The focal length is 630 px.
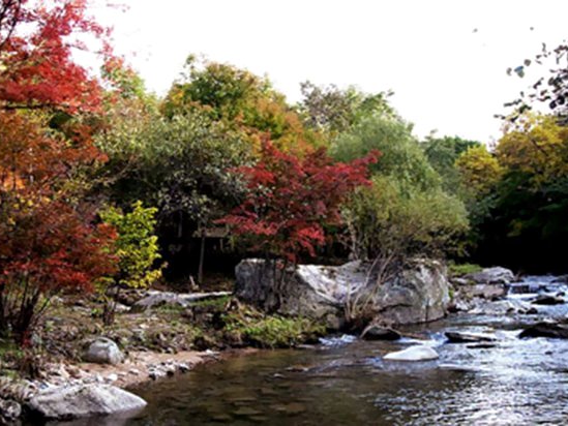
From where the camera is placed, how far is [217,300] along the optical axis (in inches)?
607

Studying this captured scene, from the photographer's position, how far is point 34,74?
10082 millimetres

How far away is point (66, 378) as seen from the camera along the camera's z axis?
27.4ft

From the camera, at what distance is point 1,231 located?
875 centimetres

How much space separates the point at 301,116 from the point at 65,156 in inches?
1070

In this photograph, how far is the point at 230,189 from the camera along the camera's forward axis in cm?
2066

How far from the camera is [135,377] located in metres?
9.35

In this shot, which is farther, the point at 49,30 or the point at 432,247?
the point at 432,247

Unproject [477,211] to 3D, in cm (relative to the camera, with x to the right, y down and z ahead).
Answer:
(1041, -8, 3410)

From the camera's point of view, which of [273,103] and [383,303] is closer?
[383,303]

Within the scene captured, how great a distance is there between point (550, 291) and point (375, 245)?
388 inches

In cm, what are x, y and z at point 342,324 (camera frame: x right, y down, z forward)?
(146, 277, 1565)

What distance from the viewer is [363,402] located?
318 inches

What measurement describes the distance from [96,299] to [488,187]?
31610 millimetres

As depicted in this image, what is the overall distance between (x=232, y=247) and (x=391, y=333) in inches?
335

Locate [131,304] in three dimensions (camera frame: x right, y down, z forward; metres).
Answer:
(-3.90, 2.34, 15.96)

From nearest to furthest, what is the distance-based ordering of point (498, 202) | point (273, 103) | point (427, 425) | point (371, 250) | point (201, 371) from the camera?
point (427, 425) < point (201, 371) < point (371, 250) < point (273, 103) < point (498, 202)

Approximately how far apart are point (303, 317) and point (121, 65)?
737 centimetres

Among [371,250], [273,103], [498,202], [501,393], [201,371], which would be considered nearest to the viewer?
[501,393]

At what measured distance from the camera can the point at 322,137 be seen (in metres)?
31.3

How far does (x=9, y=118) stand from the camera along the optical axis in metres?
10.2

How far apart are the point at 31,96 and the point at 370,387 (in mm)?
6859

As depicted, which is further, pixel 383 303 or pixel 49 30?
pixel 383 303
